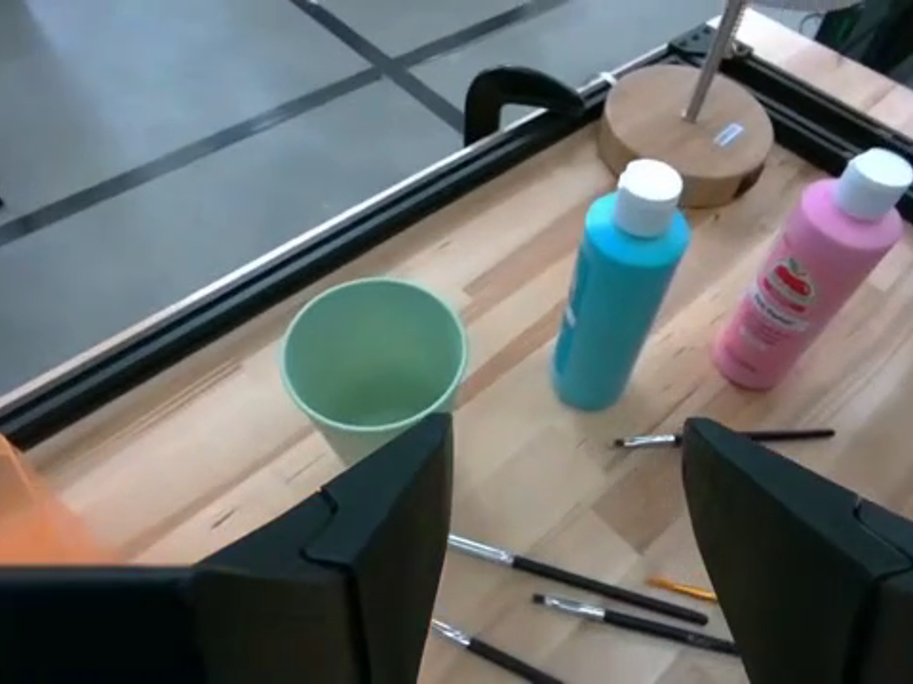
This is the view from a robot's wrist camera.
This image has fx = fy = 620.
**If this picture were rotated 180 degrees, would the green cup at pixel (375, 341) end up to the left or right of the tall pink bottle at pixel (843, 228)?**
Right.

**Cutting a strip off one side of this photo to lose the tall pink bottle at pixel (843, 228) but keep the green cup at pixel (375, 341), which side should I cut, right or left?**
Right.

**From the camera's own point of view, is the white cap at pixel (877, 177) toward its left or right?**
Right.

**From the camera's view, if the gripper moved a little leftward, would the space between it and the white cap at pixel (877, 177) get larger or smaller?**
Larger.

